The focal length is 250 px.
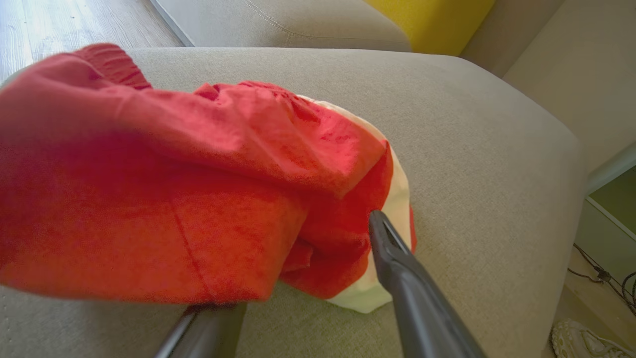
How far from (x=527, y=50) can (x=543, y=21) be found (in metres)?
0.096

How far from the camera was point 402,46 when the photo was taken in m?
0.693

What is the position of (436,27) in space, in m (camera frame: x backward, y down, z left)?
(-0.754, -0.468, -0.369)

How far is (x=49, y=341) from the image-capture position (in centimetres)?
11.2

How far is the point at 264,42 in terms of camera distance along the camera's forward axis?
0.541m

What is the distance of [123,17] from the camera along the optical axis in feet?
3.546

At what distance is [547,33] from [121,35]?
1590mm

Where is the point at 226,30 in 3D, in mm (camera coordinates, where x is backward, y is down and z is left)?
(-654, -397, 243)

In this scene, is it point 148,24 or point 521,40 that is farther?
point 148,24

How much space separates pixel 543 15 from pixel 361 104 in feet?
3.098

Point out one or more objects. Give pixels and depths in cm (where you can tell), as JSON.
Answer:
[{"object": "yellow cushion", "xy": [432, 22], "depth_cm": 73.8}, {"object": "seat", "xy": [472, 148]}]

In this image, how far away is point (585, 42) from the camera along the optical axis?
0.747 metres

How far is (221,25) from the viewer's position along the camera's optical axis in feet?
2.176

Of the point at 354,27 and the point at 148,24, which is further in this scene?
the point at 148,24

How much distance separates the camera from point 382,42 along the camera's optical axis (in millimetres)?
642

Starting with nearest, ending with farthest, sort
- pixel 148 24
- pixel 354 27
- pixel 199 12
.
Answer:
pixel 354 27
pixel 199 12
pixel 148 24

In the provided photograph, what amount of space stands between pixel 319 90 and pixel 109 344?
0.282 metres

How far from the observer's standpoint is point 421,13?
0.762m
